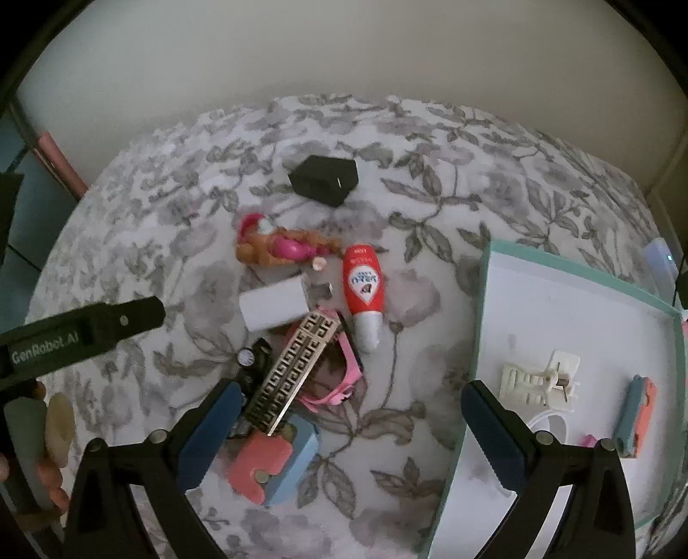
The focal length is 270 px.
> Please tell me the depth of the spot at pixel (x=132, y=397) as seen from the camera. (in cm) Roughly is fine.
Approx. 18 centimeters.
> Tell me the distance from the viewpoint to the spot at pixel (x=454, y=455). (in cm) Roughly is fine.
Approx. 13 centimeters.
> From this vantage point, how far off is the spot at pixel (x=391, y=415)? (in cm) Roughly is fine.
Approx. 16 centimeters.
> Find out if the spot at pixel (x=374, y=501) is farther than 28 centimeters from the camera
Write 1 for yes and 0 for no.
0
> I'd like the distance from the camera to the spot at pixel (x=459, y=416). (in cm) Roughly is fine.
Approx. 15 centimeters.
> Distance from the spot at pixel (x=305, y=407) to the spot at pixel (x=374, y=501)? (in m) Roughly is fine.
Approx. 0.08 meters.
